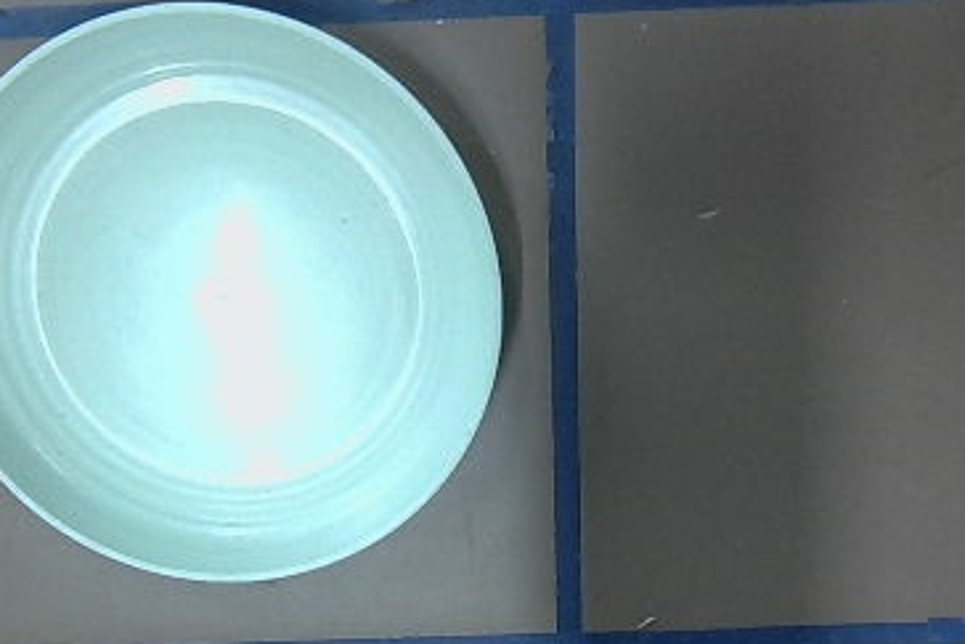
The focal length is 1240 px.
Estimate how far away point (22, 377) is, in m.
0.44
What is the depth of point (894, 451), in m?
0.45
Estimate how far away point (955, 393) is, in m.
0.45
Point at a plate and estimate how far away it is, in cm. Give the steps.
Position in the image: (210, 287)
Opposite edges: (210, 3), (210, 579)
Size in pixels = 579 - 3 = 576 px
Physical size ≈ 19.6 cm
Depth = focal length × physical size / size in pixels = 1240 × 19.6 / 576 = 42.2 cm
